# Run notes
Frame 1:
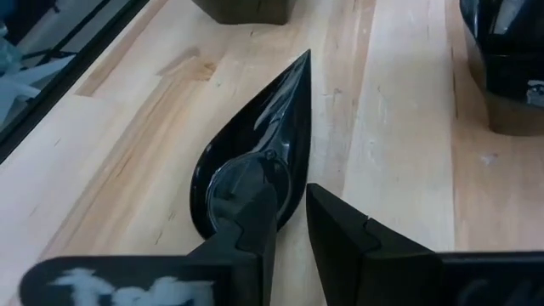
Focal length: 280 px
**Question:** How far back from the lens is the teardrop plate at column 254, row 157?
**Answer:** Approximately 4.4 inches.

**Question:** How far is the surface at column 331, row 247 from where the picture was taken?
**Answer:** Approximately 3.1 inches.

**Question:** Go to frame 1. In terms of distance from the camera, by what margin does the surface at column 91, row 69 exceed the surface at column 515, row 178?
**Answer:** Approximately 3.2 inches.

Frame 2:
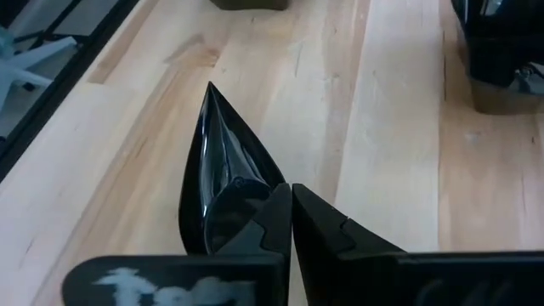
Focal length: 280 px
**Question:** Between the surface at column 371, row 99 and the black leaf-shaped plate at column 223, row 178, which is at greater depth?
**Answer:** The surface at column 371, row 99.

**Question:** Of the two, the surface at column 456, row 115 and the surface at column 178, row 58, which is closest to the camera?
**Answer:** The surface at column 456, row 115.

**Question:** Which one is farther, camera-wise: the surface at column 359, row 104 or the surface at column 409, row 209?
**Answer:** The surface at column 359, row 104.

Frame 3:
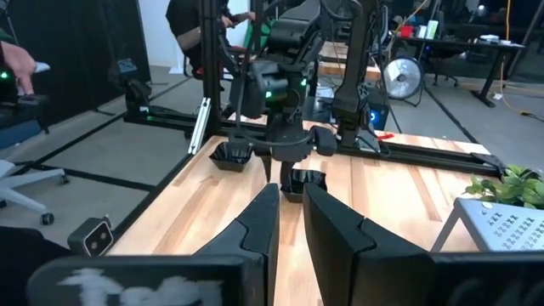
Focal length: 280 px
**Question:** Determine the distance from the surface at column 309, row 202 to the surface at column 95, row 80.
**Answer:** Approximately 143.5 inches.

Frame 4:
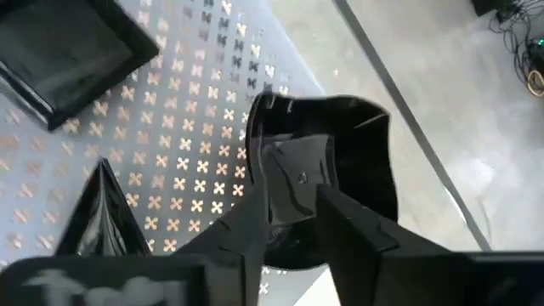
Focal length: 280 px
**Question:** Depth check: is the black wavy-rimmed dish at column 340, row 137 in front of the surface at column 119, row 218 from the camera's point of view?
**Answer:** No.

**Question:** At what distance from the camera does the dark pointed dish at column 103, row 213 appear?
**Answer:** Approximately 4.4 inches.

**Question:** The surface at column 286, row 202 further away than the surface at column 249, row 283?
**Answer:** Yes.

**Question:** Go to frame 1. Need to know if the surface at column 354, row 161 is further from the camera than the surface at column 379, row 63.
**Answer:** No.

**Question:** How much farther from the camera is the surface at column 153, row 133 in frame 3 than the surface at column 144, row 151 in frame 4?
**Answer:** 96.2 inches.

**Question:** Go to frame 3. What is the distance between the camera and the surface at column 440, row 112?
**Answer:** Approximately 132.5 inches.

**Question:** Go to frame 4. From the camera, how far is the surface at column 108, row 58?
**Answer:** Approximately 5.4 inches.

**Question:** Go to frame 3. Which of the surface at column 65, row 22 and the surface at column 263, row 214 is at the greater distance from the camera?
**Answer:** The surface at column 65, row 22.

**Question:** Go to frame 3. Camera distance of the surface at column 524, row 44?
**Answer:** Approximately 149.8 inches.

